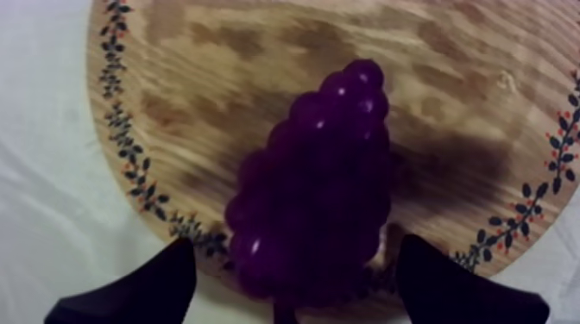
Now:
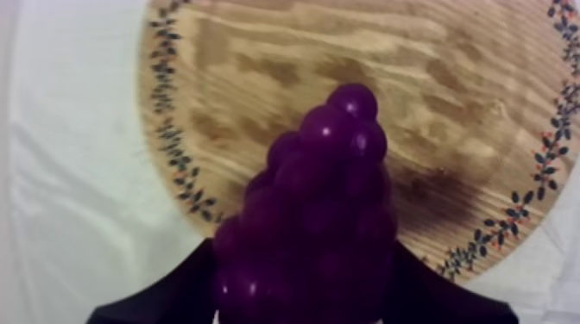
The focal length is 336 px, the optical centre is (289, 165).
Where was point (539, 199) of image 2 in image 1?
[554, 192]
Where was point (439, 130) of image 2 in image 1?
[434, 107]
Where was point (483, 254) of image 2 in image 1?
[488, 259]
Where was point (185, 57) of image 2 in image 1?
[136, 32]
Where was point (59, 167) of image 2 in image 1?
[18, 162]
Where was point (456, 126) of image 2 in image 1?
[454, 102]
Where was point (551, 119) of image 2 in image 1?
[569, 96]
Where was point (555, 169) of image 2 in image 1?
[573, 156]
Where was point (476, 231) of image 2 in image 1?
[480, 231]
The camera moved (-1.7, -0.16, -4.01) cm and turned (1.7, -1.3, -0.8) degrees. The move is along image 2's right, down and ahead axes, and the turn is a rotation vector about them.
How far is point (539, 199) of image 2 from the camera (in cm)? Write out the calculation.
Match in image 1: (554, 192)
Lens distortion: too large to triangulate
Estimated depth ≈ 18.7 cm
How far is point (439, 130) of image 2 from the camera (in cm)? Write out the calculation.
Match in image 1: (434, 107)
Lens distortion: too large to triangulate
Estimated depth ≈ 20.2 cm
